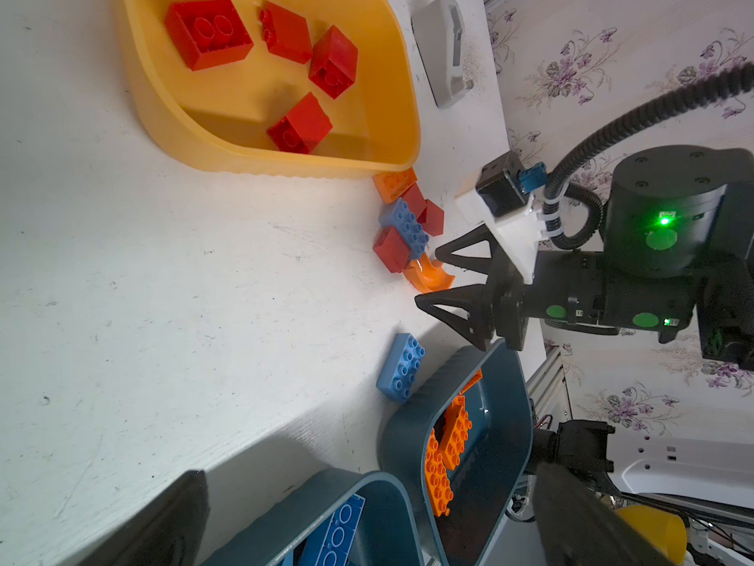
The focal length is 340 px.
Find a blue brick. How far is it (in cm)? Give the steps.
Location: (396, 379)
Edges: (389, 398), (412, 336)
Size in the image = sqrt((412 - 389)^2 + (398 - 336)^2) = 66 px
True size ≈ 6.6 cm
Distance from the camera = focal length * true size / size in the image = 340 * 6.6 / 66 = 34.0 cm
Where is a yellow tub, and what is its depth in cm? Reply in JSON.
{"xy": [208, 111], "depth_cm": 25.2}
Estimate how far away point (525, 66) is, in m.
0.710
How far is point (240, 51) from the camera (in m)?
0.257
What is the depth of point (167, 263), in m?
0.228
